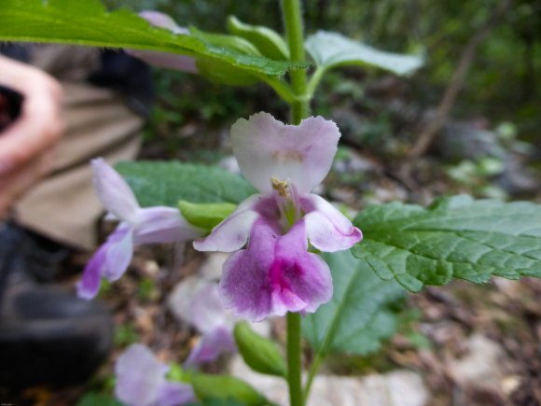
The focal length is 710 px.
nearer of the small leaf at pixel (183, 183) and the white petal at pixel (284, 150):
white petal
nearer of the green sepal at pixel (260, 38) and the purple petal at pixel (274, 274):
purple petal
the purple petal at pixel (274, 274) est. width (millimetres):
19
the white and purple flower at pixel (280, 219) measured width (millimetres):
31
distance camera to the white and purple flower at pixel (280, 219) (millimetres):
142
